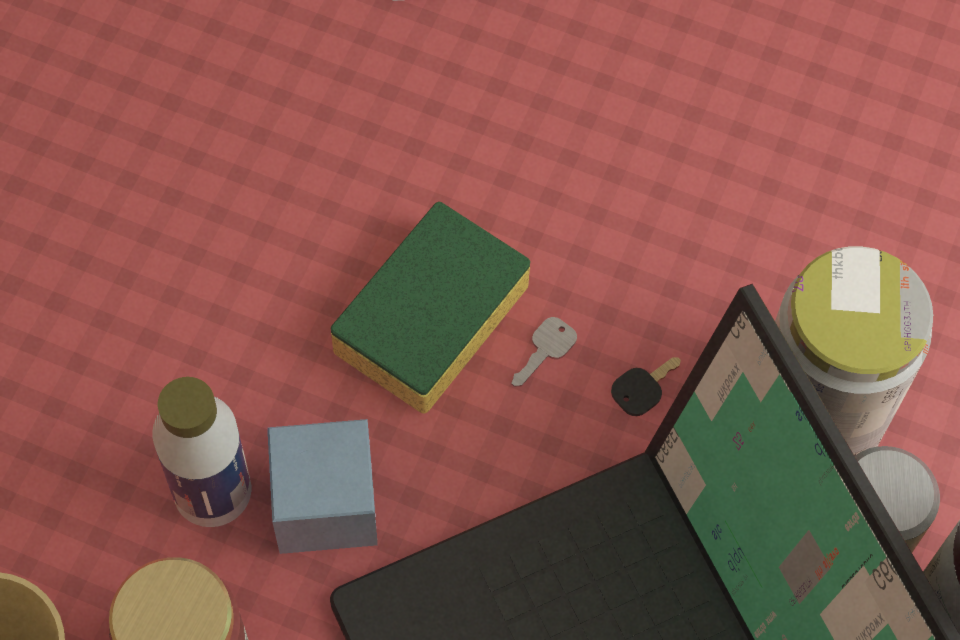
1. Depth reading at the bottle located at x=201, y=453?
approx. 1.046 m
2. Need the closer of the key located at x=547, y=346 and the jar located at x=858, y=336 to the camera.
the jar
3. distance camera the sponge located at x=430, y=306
approx. 1.162 m
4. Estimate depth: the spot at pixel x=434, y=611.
approx. 1.103 m
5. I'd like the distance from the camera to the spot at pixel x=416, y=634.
approx. 1.097 m
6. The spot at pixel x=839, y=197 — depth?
approx. 1.239 m
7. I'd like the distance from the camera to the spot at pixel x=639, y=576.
approx. 1.113 m
